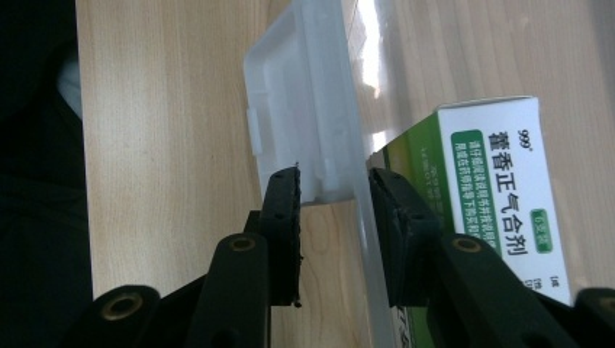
I need to know: is point <283, 295> over 3.4 centimeters from the camera?
A: No
B: Yes

B

I need to know: is point <566, 260> over 8 centimeters from the camera?
A: Yes
B: No

A

I need to know: is point <137, 206> over 30 centimeters from the camera?
A: No
B: Yes

A

I need to know: is point <286, 295> over 10 centimeters from the camera?
A: No
B: Yes

A

